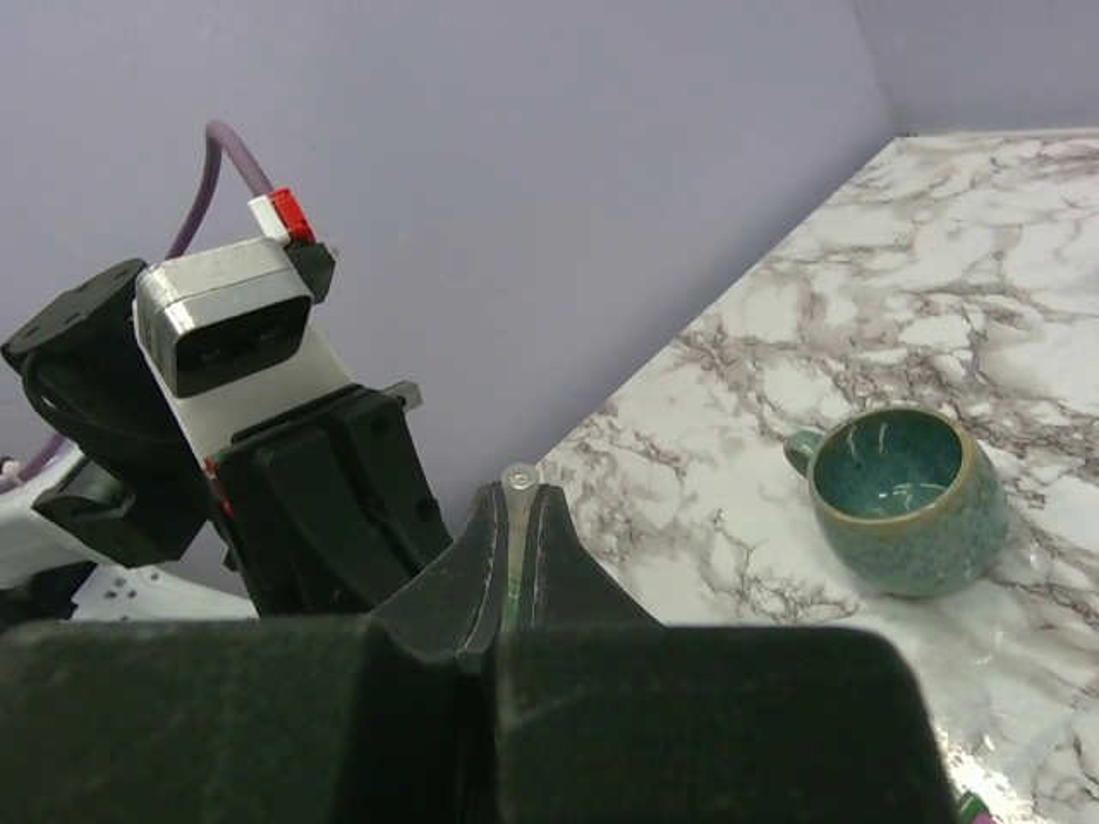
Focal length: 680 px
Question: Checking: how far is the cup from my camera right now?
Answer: ~17.6 in.

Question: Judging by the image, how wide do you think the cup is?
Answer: ~3.9 in.

